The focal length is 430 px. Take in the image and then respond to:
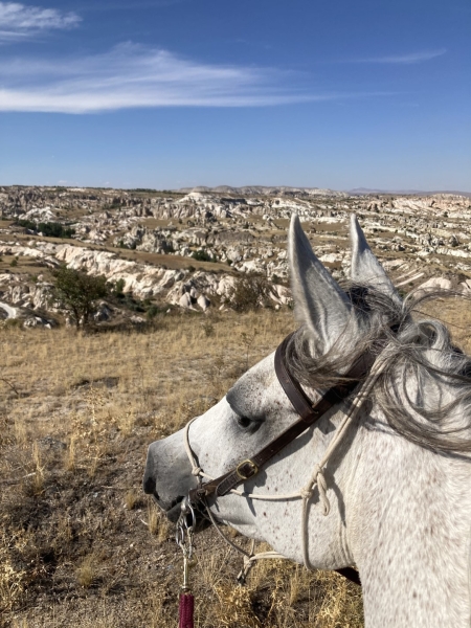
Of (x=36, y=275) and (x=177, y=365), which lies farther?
(x=36, y=275)

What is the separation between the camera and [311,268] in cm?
129

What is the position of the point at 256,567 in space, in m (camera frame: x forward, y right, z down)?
(3.61, 0.18, 2.11)

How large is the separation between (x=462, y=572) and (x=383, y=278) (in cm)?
92

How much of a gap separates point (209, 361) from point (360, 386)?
31.4 feet

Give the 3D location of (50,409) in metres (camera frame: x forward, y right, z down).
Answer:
(7.90, -3.36, 1.74)

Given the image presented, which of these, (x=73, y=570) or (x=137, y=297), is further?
(x=137, y=297)

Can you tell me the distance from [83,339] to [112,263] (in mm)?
35596

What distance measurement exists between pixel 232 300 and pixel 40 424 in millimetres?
17225

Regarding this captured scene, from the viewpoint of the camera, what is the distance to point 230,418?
1.69 meters

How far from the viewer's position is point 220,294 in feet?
116

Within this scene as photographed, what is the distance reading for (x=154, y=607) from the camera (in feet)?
10.3

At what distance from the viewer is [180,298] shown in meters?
35.6

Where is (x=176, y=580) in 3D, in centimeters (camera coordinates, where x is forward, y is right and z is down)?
(353, -48, 217)

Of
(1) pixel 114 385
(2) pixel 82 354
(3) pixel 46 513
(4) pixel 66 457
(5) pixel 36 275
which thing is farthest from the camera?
(5) pixel 36 275

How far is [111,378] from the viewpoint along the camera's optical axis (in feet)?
32.0

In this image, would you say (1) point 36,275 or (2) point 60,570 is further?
(1) point 36,275

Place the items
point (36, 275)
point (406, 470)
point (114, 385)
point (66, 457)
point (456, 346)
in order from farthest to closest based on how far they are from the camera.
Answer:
point (36, 275)
point (114, 385)
point (66, 457)
point (456, 346)
point (406, 470)

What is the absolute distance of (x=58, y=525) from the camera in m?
4.22

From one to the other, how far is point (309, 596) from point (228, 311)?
1844 cm

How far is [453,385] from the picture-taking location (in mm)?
1250

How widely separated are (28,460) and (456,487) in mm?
5505

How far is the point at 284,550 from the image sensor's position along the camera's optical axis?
62.1 inches
